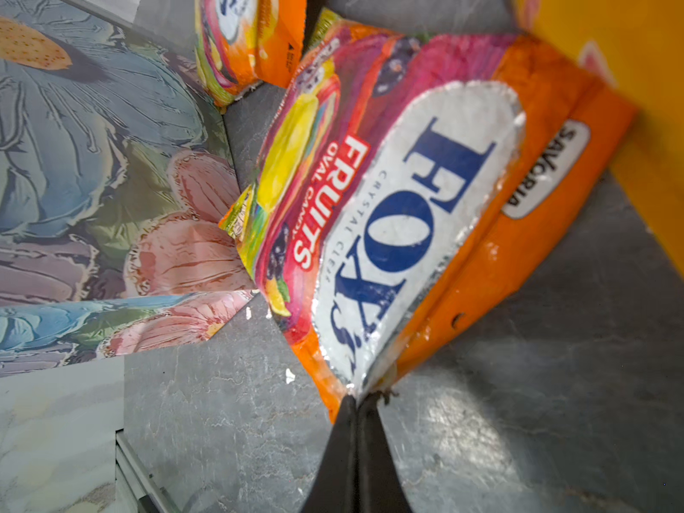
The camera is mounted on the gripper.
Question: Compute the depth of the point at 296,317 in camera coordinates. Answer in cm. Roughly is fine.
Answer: About 11 centimetres

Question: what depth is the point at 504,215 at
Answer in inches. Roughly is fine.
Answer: About 3 inches

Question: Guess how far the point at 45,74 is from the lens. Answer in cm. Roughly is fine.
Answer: About 16 centimetres

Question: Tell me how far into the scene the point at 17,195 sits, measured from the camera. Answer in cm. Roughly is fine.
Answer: About 13 centimetres

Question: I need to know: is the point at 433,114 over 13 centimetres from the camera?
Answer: No

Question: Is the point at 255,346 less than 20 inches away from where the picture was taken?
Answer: Yes

